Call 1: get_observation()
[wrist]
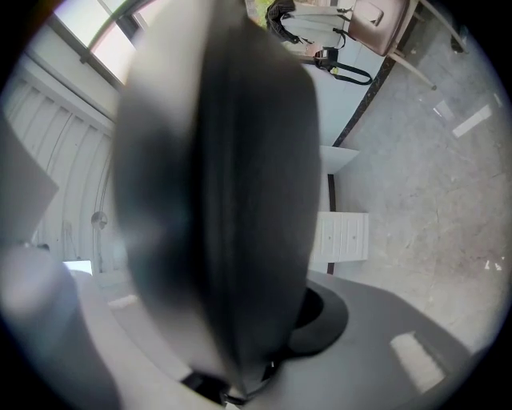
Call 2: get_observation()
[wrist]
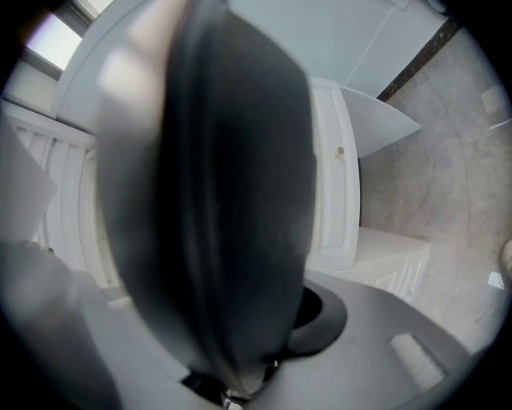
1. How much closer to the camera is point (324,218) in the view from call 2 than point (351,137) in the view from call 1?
75.6 cm
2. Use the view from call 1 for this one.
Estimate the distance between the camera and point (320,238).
83.1 cm
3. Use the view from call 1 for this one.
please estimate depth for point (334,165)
122.4 cm
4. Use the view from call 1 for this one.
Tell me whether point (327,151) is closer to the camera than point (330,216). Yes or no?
No
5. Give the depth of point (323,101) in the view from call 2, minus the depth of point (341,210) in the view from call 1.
-99.5 cm
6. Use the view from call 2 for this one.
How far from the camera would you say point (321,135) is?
26.3 cm
